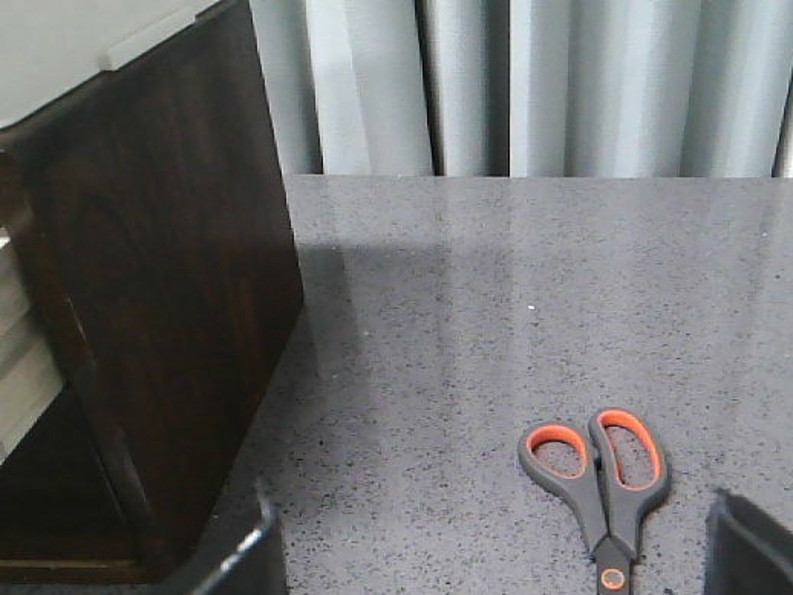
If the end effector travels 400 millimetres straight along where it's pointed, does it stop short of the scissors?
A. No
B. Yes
A. No

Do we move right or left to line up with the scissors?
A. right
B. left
A. right

